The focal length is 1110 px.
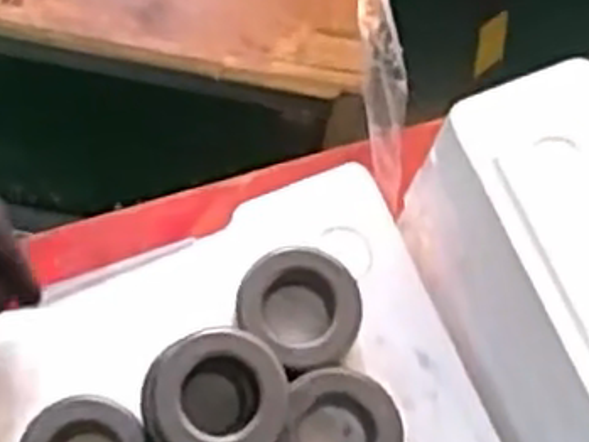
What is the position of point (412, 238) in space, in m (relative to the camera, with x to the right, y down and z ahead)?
(0.067, 0.009, 0.639)

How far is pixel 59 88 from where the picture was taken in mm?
1516

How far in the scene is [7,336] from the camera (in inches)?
22.11

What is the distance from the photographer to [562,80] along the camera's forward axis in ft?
1.74

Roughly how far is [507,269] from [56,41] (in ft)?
1.35

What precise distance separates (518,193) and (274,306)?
13.8 cm

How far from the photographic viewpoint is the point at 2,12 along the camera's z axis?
82.2cm

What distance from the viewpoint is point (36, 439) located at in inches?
20.25

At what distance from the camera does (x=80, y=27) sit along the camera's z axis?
813 millimetres

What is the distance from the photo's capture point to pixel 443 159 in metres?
0.55

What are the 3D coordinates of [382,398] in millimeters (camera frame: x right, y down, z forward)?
(41, 83, 536)

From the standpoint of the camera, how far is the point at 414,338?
577 mm

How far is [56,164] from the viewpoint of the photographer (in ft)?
4.98

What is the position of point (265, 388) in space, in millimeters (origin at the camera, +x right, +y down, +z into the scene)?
(-13, 74, 501)
